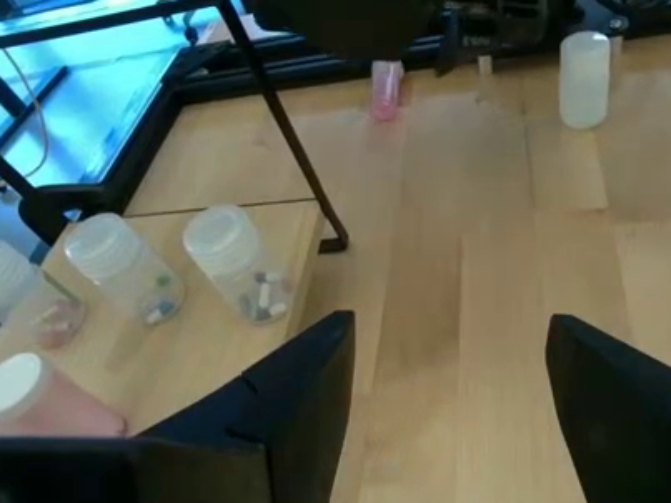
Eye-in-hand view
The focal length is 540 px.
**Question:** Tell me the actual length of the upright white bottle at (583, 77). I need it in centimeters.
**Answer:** 6.7

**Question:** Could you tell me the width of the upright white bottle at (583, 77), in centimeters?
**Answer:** 3.4

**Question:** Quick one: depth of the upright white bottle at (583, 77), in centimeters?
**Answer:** 36.2

